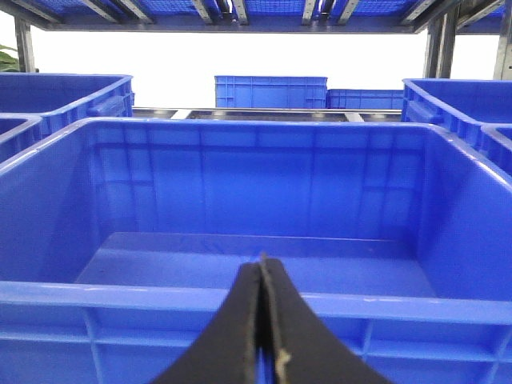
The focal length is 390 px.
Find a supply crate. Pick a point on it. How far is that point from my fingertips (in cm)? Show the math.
Where the fingertips would meet: at (263, 290), depth ≈ 11.7 cm
Supply crate: at (235, 91), depth ≈ 151.6 cm
Forward = object depth - fingertip depth = 151.6 - 11.7 = 139.9 cm
Right of the fingertips ≈ -7.3 cm
Down from the fingertips ≈ -38.3 cm
Straight-line distance = √(forward² + right² + down²) = √(139.9² + (-7.3)² + (-38.3)²) = 145.2 cm
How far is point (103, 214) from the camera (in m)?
0.512
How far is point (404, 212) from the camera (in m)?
0.504
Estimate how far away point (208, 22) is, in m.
1.992
